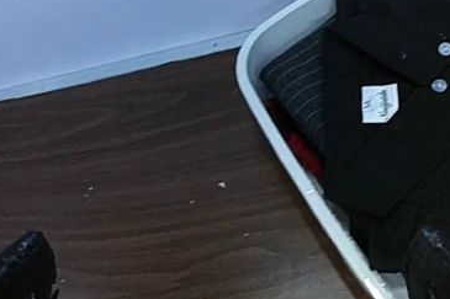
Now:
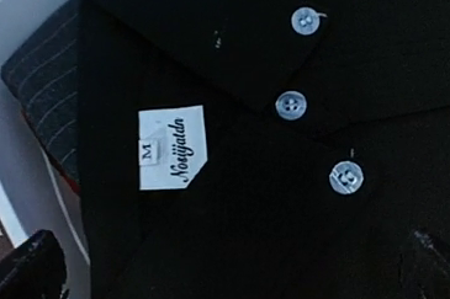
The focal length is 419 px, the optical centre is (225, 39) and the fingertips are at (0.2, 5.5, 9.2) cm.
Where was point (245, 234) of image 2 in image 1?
[418, 139]
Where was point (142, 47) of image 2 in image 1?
[362, 57]
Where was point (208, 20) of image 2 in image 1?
[398, 45]
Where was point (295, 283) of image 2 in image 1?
[442, 162]
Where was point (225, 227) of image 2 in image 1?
[408, 136]
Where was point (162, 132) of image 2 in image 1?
[375, 96]
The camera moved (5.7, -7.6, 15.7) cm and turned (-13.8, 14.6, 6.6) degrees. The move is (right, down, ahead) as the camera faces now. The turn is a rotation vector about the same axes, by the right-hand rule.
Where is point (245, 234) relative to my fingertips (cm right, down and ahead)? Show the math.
Same point in image 1: (418, 139)
Lens distortion: large, but it mostly cancels out here
Corrected for the turn = (418, 139) rotated by (13.8, -14.6, -6.6) degrees = (301, 18)
Parallax in y = 18 - 234 = -216 px
Pixels from centre = 18 - 39 = -21 px
Depth = (focal length * move down - pixels from centre * move ahead) / parallax = (419 * (-7.6) - (-21) * 15.7) / (-216) = (-3184.4 - (-329.7)) / (-216) = -2854.7 / (-216) = 13.2 cm
Right of the camera ≈ 0.7 cm
Down from the camera ≈ 6.7 cm
From the fingertips = (right, down, depth) - fingertips = (0.7, 6.7, 13.2) - (0.2, 5.5, 9.2) = (0.5, 1.2, 4.0) cm
Between the fingers? no
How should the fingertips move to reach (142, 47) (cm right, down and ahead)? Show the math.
Same point in image 1: (362, 57)
Lens distortion: too large to triangulate
Estimated depth ≈ 17.3 cm
Right of the camera = (x - centre x) * depth / focal length = (142 - 225) * 17.3 / 419 = -3.4 cm
Down from the camera = (y - centre y) * depth / focal length = (47 - 39) * 17.3 / 419 = 0.3 cm
From the fingertips = (right, down, depth) - fingertips = (-3.4, 0.3, 17.3) - (0.2, 5.5, 9.2) = (-3.6, -5.2, 8.1) cm
Between the fingers? no
